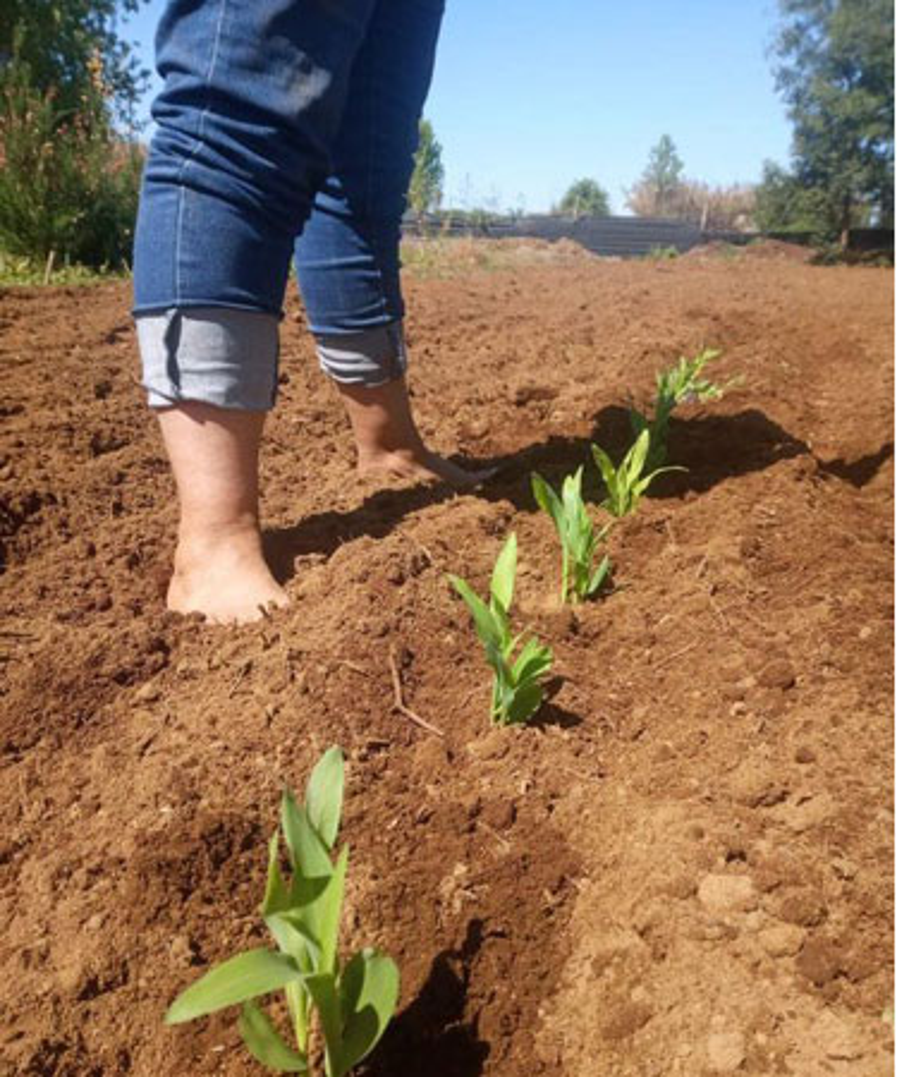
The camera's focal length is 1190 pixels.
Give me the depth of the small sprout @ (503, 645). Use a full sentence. From the lens, the small sprout @ (503, 645) is about 120 cm away.
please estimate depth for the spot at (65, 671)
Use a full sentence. The z-distance from the camera to the spot at (65, 671) is 123 cm.
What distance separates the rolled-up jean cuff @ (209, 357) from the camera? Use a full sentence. The rolled-up jean cuff @ (209, 357) lies at roughly 127 cm from the camera.
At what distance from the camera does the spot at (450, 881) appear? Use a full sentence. Measured from the camera, the spot at (450, 881) is 106 cm away.
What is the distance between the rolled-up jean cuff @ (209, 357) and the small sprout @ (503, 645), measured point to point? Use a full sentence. The actual distance between the rolled-up jean cuff @ (209, 357) and the small sprout @ (503, 645) is close to 44 cm.
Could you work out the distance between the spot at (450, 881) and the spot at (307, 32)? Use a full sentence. The segment joining the spot at (450, 881) and the spot at (307, 32) has a length of 84 cm.
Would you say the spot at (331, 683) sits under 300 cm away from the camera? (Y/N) Y
